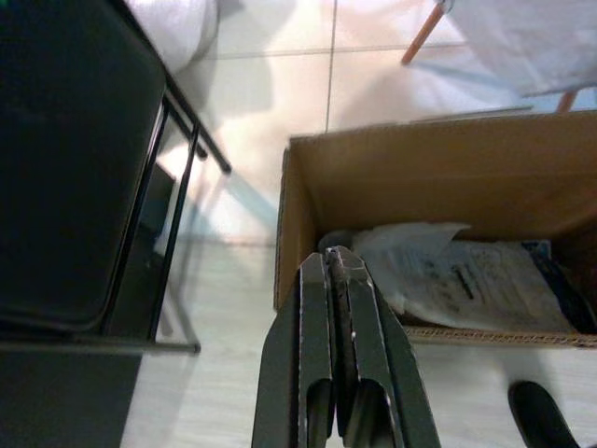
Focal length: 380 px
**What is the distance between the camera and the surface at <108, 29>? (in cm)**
44.8 cm

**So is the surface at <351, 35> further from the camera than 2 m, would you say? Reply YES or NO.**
NO

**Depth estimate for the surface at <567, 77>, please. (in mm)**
608 mm

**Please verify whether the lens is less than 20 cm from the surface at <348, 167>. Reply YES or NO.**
NO

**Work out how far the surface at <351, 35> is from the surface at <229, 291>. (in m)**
0.692 m

